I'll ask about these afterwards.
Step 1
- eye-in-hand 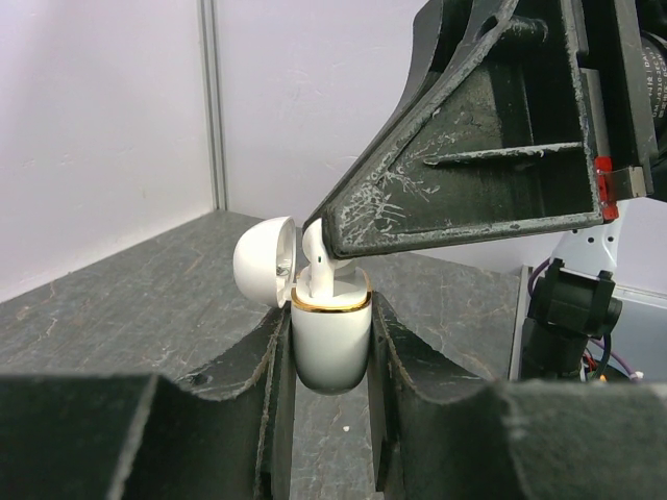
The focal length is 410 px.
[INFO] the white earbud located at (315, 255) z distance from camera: 4 in
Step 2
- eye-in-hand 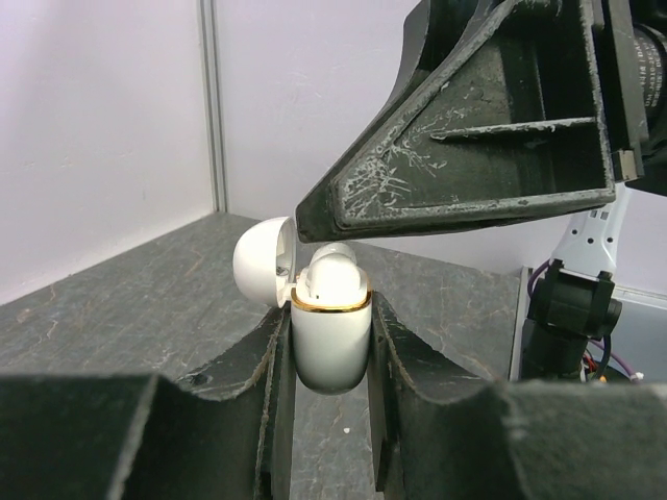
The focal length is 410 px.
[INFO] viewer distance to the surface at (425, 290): 28 in
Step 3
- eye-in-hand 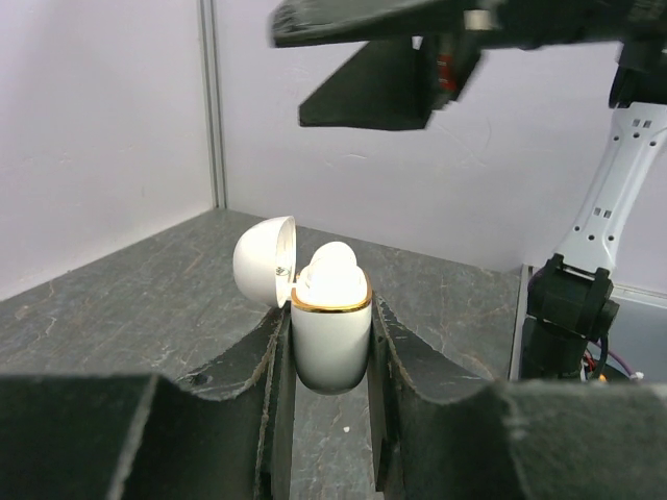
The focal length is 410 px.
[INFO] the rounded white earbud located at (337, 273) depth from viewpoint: 4 in
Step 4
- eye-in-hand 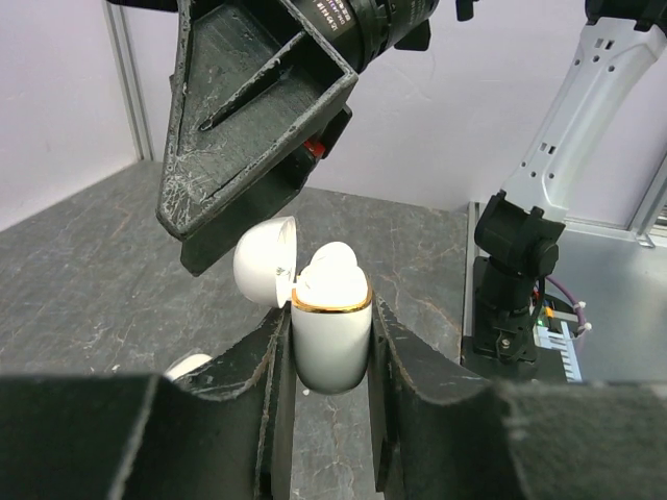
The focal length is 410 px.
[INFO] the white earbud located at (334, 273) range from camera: 4 in
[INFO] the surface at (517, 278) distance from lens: 19 in
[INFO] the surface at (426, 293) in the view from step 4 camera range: 22 in
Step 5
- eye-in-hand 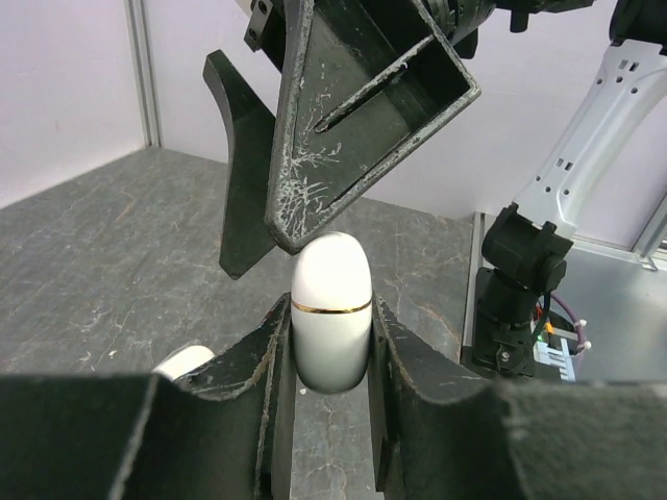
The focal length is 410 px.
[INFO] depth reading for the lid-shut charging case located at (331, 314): 4 in
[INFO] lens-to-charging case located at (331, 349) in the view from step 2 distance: 4 in
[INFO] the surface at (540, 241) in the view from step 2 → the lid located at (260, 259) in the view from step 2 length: 31 in
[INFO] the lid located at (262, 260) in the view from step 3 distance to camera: 4 in
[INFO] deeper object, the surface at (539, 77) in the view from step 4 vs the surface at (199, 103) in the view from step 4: the surface at (539, 77) in the view from step 4
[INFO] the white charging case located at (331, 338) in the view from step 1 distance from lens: 4 in
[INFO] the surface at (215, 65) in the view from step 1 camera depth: 36 in
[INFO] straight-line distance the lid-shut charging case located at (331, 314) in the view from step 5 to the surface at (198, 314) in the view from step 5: 16 in
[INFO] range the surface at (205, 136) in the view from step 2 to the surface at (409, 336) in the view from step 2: 38 in
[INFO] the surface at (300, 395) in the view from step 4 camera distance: 16 in
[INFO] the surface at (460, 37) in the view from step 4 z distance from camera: 26 in
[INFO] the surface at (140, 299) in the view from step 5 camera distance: 19 in
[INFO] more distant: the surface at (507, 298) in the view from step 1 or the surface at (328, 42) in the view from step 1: the surface at (328, 42) in the view from step 1
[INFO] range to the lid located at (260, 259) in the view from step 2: 4 in
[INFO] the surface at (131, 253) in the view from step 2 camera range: 31 in
